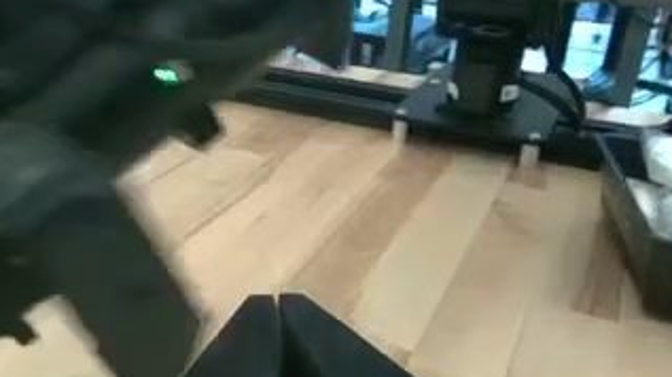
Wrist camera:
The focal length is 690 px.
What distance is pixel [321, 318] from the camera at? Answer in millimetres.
~95 mm.

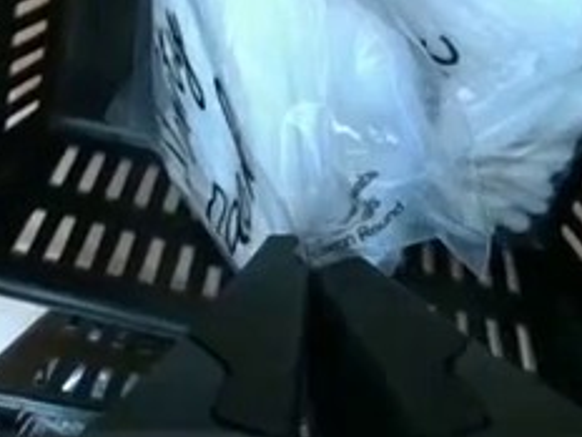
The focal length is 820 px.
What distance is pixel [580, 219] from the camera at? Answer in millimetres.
~188 mm.

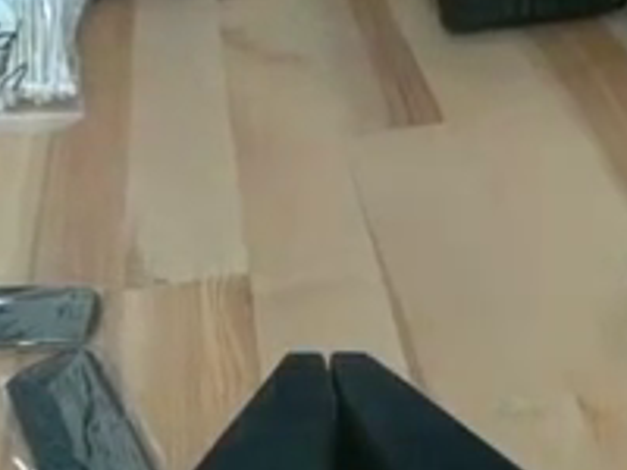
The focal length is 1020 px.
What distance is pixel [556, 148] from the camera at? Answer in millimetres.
~398 mm.

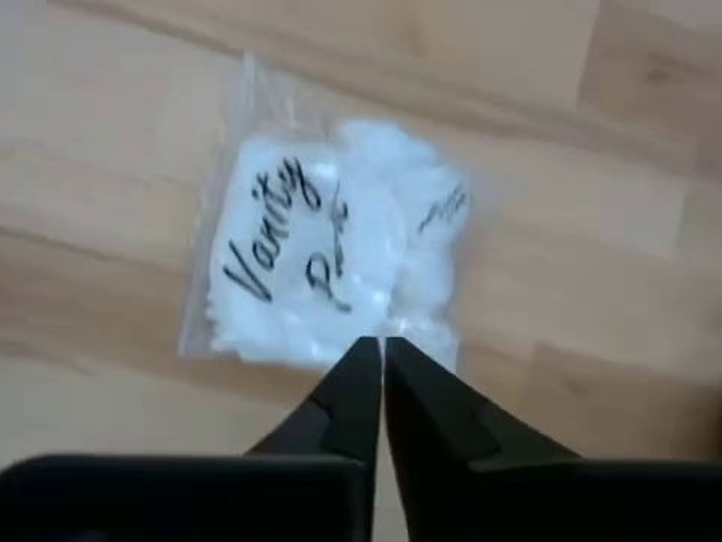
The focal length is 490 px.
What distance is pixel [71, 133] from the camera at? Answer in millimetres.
~160 mm.

